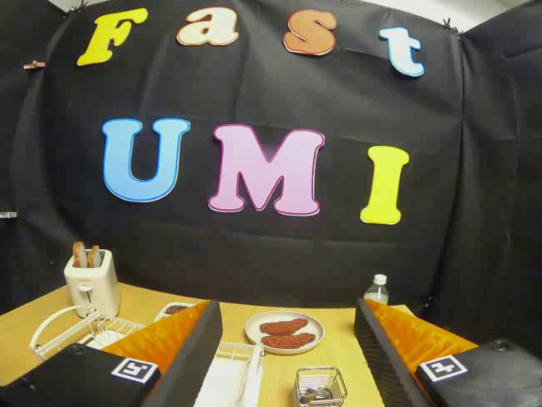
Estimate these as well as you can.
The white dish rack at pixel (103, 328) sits 51.7 centimeters from the camera.
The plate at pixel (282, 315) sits 70.4 centimeters from the camera.
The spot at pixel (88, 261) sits 59.0 centimeters from the camera.
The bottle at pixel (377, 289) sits 57.5 centimeters from the camera.
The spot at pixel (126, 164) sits 79.6 centimeters from the camera.
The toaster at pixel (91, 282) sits 52.3 centimeters from the camera.
